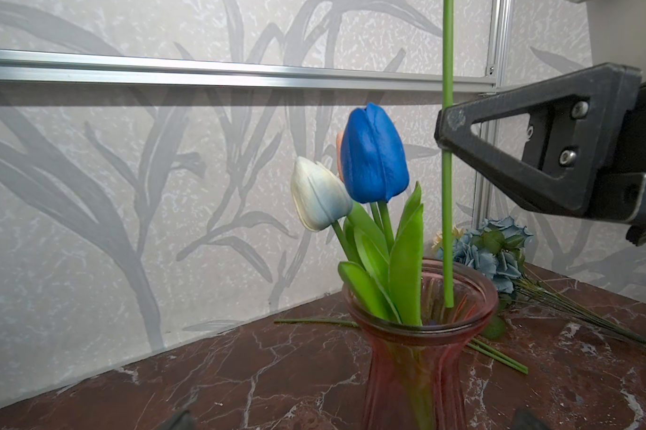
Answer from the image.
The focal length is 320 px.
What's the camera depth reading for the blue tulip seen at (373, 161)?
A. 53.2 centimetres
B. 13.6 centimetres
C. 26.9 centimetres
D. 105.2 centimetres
B
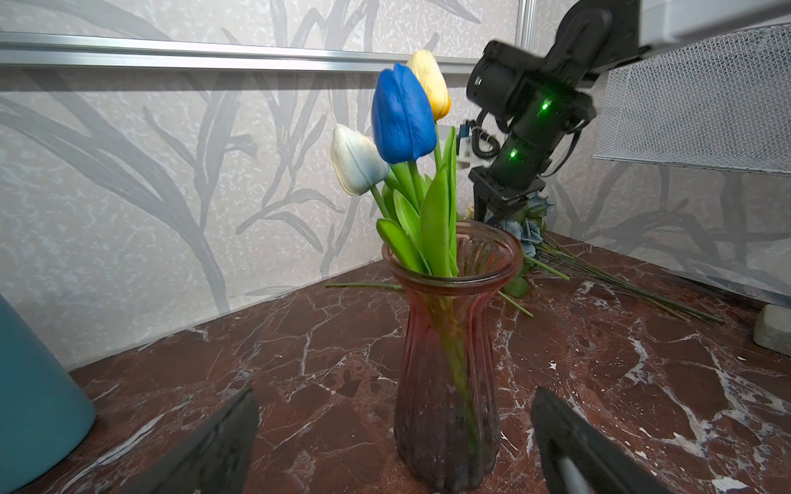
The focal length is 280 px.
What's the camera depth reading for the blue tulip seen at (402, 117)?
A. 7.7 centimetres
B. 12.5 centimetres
B
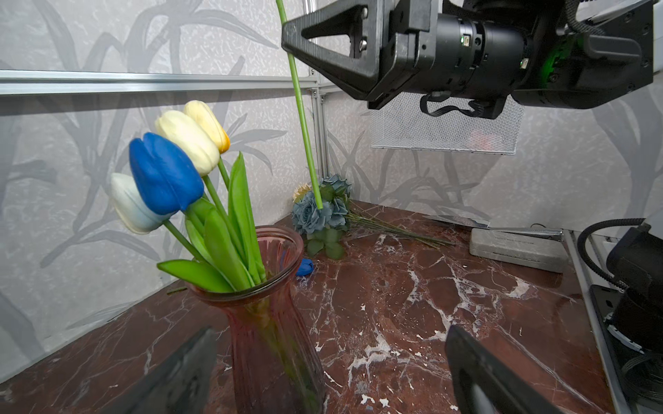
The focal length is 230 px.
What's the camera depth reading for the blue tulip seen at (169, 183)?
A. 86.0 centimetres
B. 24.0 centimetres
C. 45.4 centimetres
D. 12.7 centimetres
D
